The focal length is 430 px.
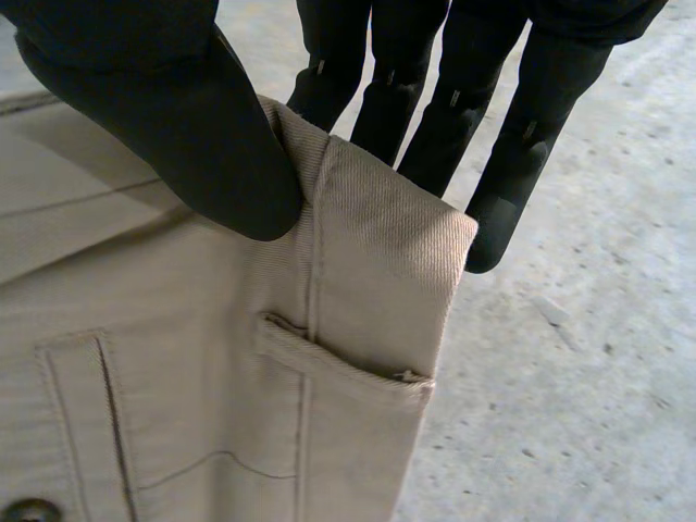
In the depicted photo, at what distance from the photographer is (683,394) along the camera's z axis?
457 mm

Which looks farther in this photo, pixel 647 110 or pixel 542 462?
pixel 647 110

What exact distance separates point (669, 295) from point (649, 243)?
66 millimetres

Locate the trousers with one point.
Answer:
(218, 359)

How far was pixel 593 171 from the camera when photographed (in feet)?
1.804

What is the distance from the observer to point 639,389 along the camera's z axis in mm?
461

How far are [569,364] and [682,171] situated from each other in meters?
0.302

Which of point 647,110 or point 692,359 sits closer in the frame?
point 692,359

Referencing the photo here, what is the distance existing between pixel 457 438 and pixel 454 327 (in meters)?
0.119

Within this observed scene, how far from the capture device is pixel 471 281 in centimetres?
51.0

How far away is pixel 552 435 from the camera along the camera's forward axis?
45.2 centimetres

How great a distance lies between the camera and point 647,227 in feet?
1.710

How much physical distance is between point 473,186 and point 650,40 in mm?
364

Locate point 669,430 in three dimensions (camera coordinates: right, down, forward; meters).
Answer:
(0.342, 0.182, 0.447)

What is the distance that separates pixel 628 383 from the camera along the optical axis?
464 millimetres

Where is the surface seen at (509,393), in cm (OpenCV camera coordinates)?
(18.1, 14.9, 46.8)

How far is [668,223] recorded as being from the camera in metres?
0.522
